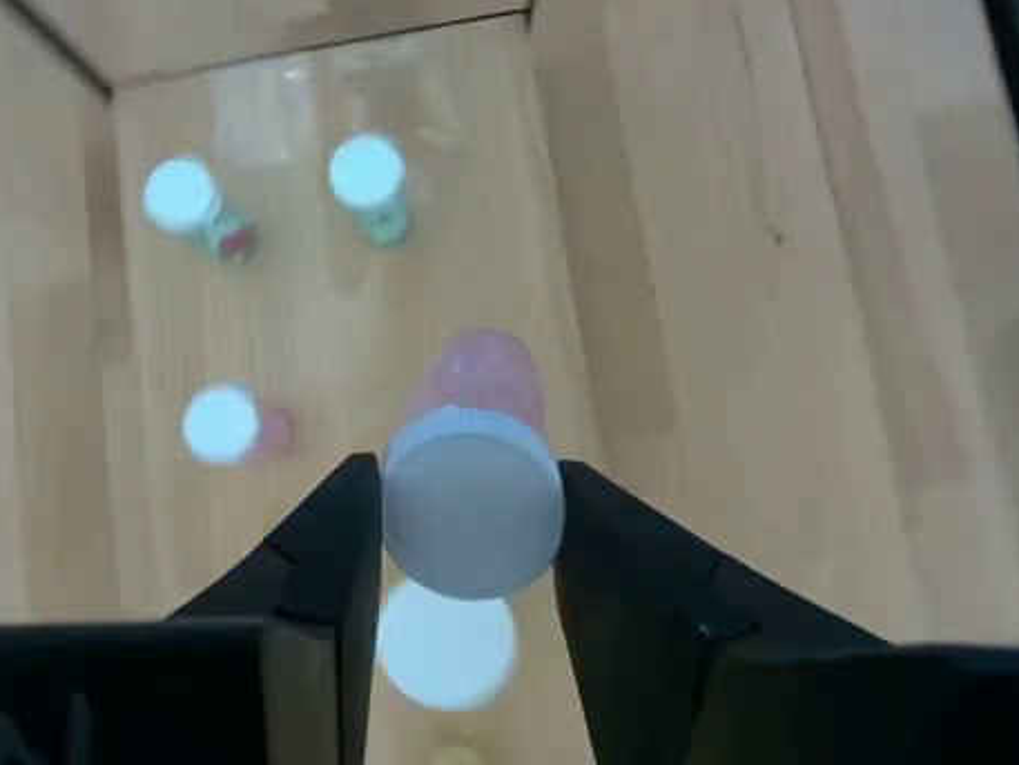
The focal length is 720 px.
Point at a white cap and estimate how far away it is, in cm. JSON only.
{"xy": [179, 188], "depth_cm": 26.5}
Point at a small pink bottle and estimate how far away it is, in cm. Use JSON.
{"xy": [239, 429], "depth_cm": 25.3}
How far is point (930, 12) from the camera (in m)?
0.36
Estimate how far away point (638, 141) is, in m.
0.36
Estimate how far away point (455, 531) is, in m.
0.10
